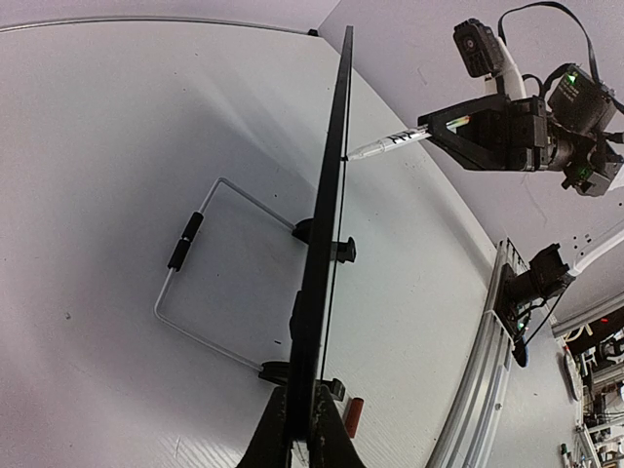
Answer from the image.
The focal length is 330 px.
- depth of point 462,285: 51.7 cm
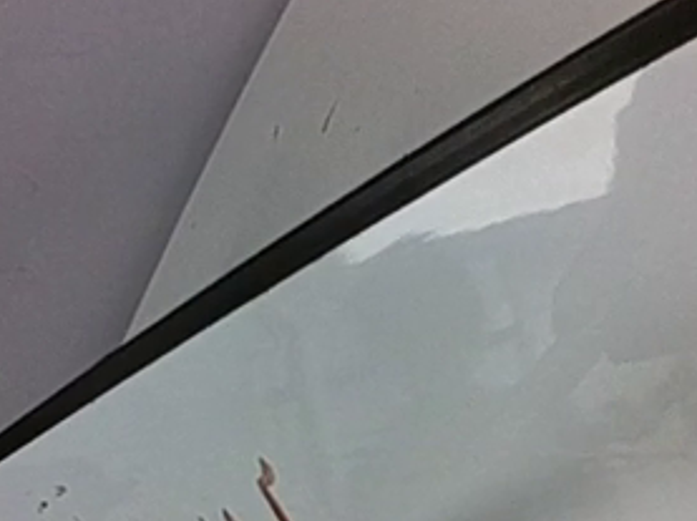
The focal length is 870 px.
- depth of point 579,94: 10.5 cm
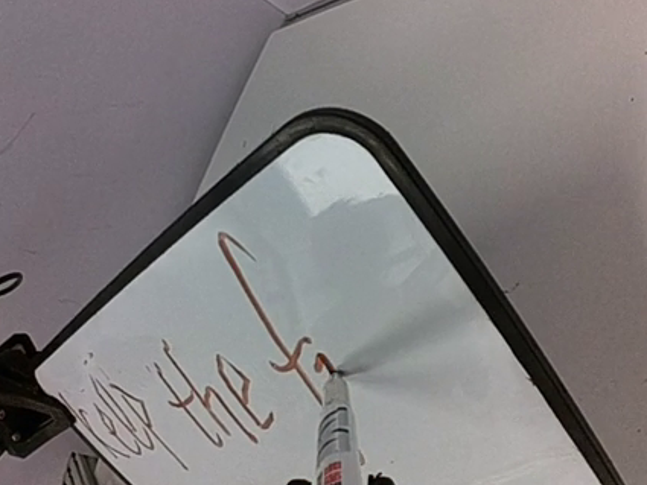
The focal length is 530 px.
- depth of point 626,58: 27.1 cm
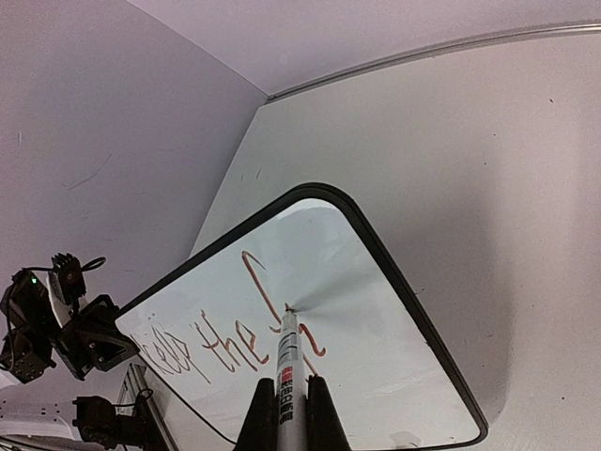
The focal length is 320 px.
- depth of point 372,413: 18.6 cm
